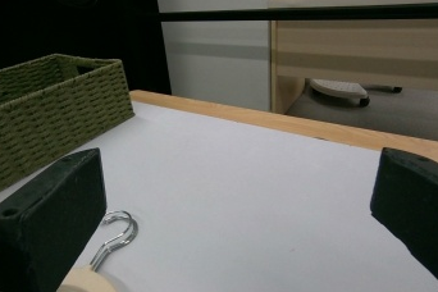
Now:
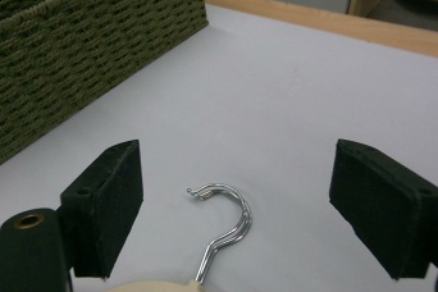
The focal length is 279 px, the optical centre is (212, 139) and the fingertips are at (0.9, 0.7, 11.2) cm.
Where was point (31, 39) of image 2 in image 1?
out of view
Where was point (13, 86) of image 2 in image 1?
out of view
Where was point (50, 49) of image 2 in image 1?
[9, 131]
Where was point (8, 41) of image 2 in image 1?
out of view
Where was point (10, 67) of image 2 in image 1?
out of view
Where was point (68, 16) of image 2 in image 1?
[25, 110]
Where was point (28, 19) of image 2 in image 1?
out of view
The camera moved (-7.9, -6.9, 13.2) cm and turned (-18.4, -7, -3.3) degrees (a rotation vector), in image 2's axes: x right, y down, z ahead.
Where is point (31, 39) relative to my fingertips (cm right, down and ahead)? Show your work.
Same point in image 1: out of view, so can't triangulate
Depth by eye ≈ 26.9 cm
Right of the camera ≈ -17.6 cm
Down from the camera ≈ -9.8 cm
Offset = (right, down, depth) - fingertips = (-17.6, -9.8, 26.9) - (0.9, 0.7, 11.2) = (-18.5, -10.5, 15.7) cm
Would closing now pinch that exact spot? no
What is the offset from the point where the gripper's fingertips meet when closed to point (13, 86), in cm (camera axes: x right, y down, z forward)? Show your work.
Same point in image 1: out of view, so can't triangulate
Depth by eye ≈ 27.5 cm
Right of the camera ≈ -19.8 cm
Down from the camera ≈ -5.3 cm
Offset = (right, down, depth) - fingertips = (-19.8, -5.3, 27.5) - (0.9, 0.7, 11.2) = (-20.7, -6.0, 16.3) cm
Would closing now pinch that exact spot? no
